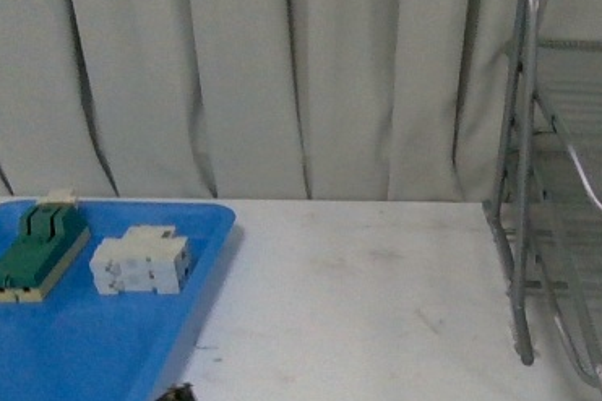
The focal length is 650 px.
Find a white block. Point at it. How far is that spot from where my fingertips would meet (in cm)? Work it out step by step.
Where the fingertips would meet: at (443, 394), depth ≈ 10.2 cm
White block: at (141, 260), depth ≈ 56.4 cm
Forward = object depth - fingertip depth = 56.4 - 10.2 = 46.2 cm
Right of the fingertips ≈ -22.3 cm
Down from the fingertips ≈ -1.9 cm
Straight-line distance = sqrt(forward^2 + right^2 + down^2) = sqrt(46.2^2 + (-22.3)^2 + (-1.9)^2) = 51.3 cm
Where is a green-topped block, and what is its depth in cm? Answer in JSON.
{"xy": [36, 257], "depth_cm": 57.6}
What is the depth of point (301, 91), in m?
0.69
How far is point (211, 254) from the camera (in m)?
0.59
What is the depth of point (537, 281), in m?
0.59
